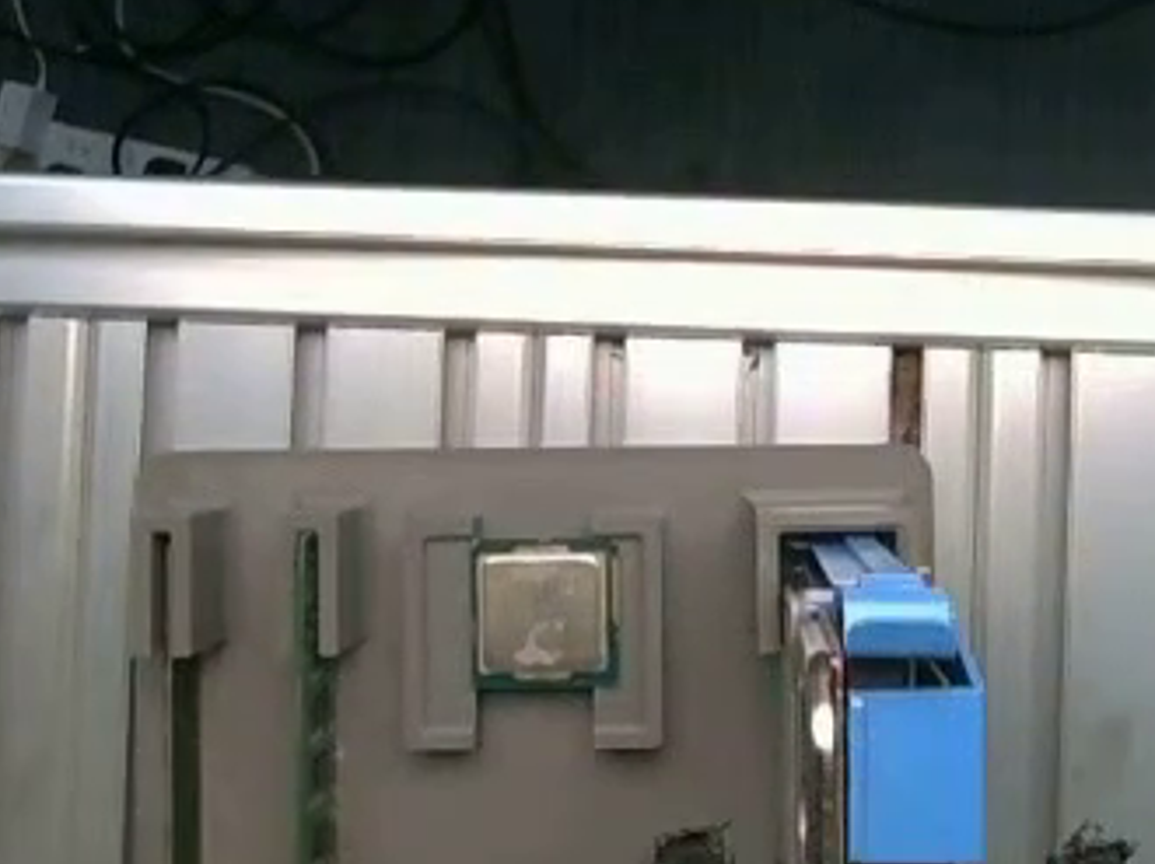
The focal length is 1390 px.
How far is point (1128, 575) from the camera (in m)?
0.370
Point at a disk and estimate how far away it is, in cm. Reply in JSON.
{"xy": [911, 736], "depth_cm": 20.9}
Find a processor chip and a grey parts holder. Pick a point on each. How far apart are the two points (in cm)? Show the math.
Processor chip: at (544, 610), depth ≈ 34.6 cm
Grey parts holder: at (386, 501), depth ≈ 35.7 cm
Difference in the image plane ≈ 5.0 cm
Depth difference = 35.7 − 34.6 = 1.1 cm
Straight-line distance = √(difference in the image plane² + depth difference²) = √(5.0² + 1.1²) = 5.1 cm
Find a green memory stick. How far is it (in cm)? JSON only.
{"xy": [313, 729], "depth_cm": 33.7}
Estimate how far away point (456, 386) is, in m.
0.370
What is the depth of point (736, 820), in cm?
35.7
